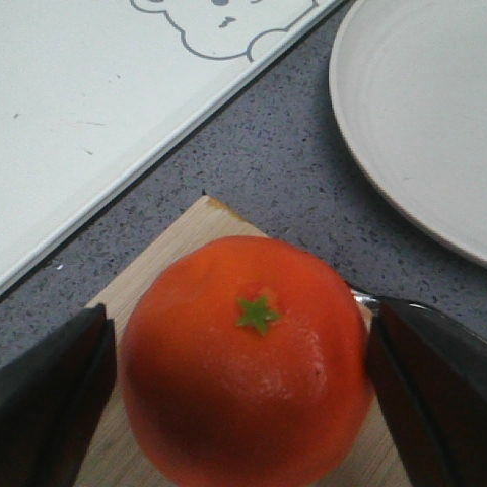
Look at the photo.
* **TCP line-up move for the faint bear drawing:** 0.7 cm left, 7.4 cm up
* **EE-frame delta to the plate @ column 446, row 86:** 10.2 cm right, 4.8 cm up, 15.0 cm forward
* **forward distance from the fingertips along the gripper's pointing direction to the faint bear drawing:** 18.8 cm
